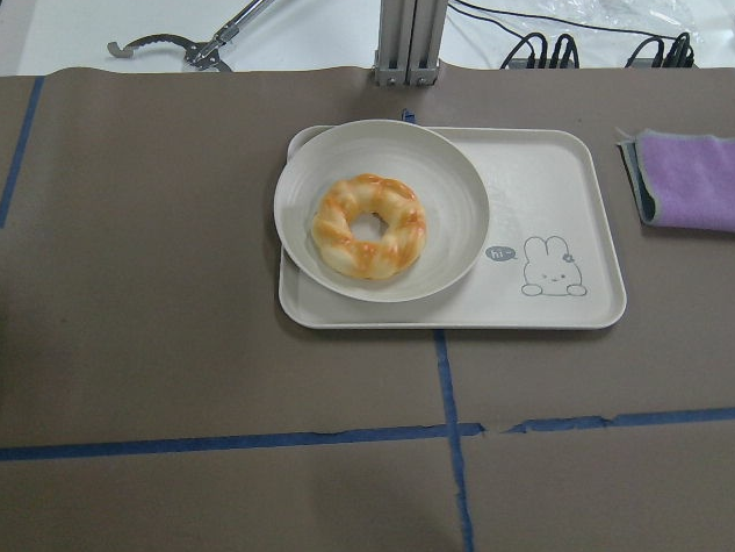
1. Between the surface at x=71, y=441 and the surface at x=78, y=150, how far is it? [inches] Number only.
11.4
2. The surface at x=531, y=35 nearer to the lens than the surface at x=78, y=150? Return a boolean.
False
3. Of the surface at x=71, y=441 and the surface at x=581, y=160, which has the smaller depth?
surface at x=71, y=441
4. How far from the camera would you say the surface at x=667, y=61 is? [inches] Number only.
28.2
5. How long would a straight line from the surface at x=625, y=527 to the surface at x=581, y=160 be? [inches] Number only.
13.6
